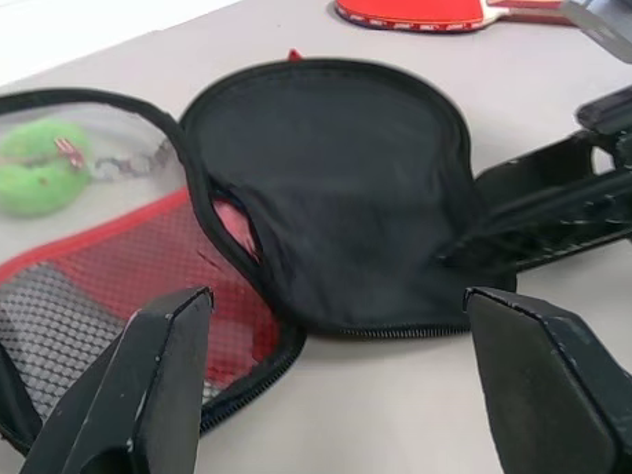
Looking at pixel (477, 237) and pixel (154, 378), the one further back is pixel (477, 237).
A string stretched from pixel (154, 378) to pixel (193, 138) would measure 27 cm.
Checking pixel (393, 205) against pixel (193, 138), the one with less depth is pixel (393, 205).
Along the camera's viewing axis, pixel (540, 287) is 25 cm out.
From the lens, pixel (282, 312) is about 22 cm away.
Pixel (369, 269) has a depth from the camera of 24 cm.
